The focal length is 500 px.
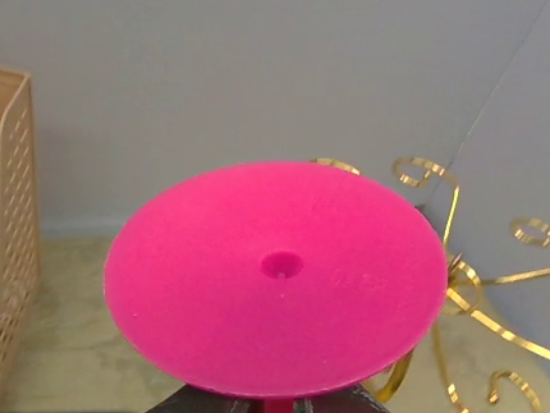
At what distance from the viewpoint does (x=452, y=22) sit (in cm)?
74.0

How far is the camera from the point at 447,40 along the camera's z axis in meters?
0.758

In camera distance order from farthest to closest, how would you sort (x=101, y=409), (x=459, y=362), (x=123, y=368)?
1. (x=459, y=362)
2. (x=123, y=368)
3. (x=101, y=409)

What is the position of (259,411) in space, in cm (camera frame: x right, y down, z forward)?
(-0.3, 3.3, 7.9)

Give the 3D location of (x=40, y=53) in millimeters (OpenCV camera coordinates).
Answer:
(-252, -164, 566)

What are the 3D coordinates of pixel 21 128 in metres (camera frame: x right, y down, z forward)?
(-0.226, -0.069, 0.465)

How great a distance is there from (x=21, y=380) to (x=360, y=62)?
587 millimetres

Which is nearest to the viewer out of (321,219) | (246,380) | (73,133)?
(246,380)

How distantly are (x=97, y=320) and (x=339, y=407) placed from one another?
58.3 centimetres

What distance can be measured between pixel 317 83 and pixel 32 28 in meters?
0.361

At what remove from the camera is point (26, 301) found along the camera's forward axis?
22.70 inches

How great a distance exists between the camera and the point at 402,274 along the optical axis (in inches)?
4.18

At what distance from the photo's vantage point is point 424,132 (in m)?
0.877

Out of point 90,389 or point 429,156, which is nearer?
point 90,389

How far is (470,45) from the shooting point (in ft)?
2.572

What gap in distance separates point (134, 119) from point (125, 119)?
0.036ft

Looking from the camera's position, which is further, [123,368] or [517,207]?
[517,207]

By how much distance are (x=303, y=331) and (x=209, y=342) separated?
0.018 m

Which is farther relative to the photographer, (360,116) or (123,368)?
(360,116)

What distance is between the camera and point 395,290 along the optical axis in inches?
4.04

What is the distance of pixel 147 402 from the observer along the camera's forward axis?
1.781ft

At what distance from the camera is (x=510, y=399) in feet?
2.208

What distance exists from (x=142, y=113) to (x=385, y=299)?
60.3cm
